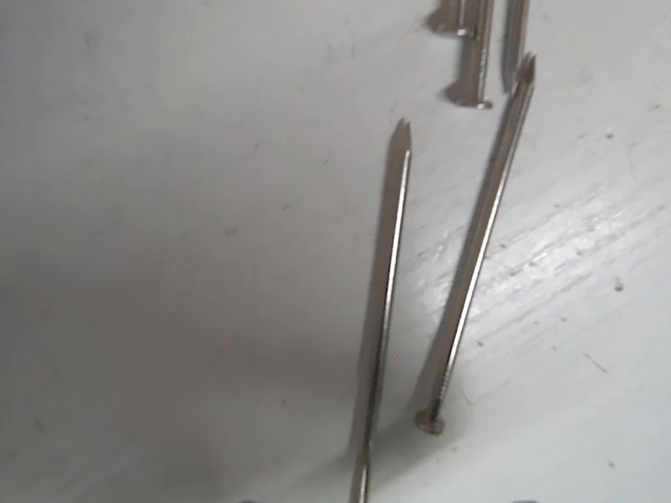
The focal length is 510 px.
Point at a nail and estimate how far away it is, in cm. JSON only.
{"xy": [512, 119], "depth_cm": 10.1}
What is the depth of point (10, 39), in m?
0.084
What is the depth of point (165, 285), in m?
0.097
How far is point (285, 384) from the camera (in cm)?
10.6
